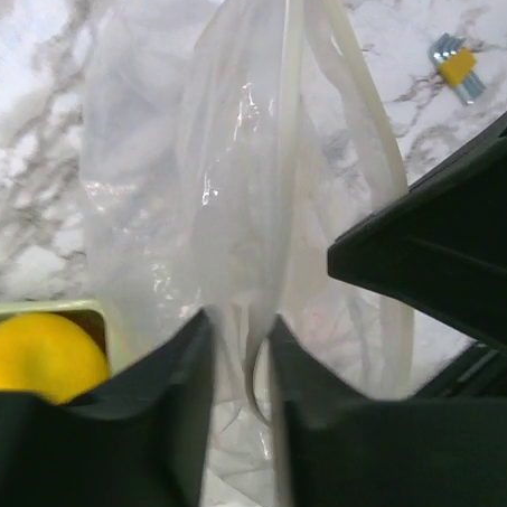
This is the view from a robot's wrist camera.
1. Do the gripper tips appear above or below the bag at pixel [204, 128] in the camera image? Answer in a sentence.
The gripper tips appear below the bag at pixel [204, 128] in the camera image.
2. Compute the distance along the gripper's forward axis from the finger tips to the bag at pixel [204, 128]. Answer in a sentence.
Ignoring sideways offset, the bag at pixel [204, 128] is ahead of the fingertips along the gripper's axis by 19.7 centimeters.
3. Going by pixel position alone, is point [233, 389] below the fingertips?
Yes.
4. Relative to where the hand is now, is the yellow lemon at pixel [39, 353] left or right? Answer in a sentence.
The yellow lemon at pixel [39, 353] is positioned to the gripper's left.
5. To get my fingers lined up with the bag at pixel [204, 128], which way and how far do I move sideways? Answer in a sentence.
The side-to-side move that centers the gripper on the bag at pixel [204, 128] is 3.2 centimeters to the left.
